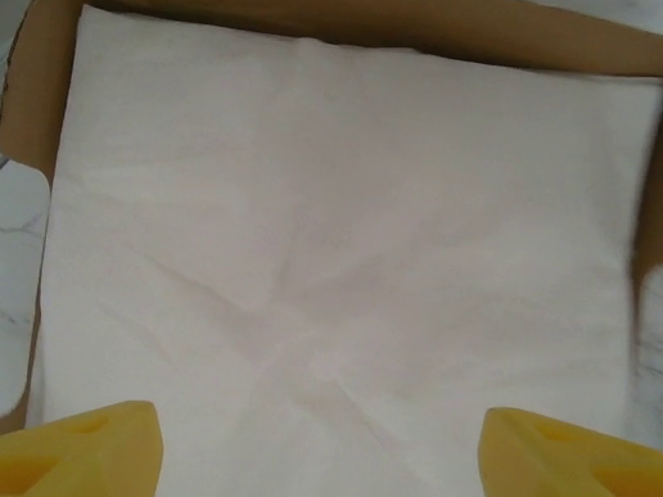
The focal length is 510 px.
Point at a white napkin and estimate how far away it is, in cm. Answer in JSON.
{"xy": [328, 251], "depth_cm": 16.7}
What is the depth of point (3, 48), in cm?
21.0
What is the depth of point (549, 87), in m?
0.171
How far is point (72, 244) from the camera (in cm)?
16.0
